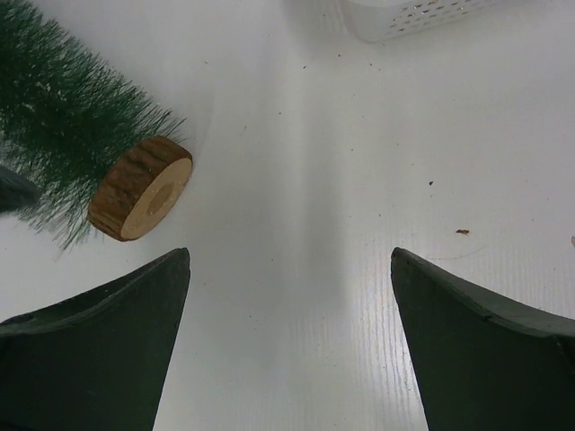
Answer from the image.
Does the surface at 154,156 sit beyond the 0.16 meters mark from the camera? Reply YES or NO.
YES.

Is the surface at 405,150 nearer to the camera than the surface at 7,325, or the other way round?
surface at 7,325

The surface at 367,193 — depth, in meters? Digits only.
0.288

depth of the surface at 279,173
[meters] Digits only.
0.297

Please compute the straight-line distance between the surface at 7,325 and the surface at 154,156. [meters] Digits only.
0.179

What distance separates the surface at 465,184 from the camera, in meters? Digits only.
0.281

